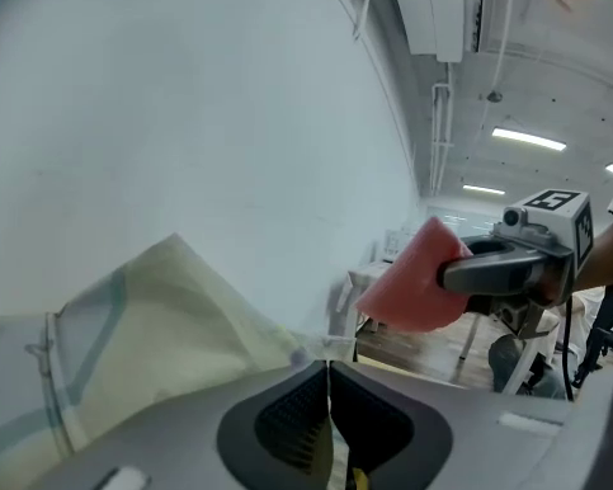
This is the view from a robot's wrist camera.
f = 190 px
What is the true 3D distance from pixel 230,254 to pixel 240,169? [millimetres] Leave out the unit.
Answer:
206
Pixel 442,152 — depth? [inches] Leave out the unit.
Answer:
103.9
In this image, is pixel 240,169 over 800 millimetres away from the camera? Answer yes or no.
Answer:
No.
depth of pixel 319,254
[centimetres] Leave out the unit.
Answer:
79.9
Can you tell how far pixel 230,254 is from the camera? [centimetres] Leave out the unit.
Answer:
45.9
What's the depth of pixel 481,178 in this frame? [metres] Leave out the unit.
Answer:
3.012
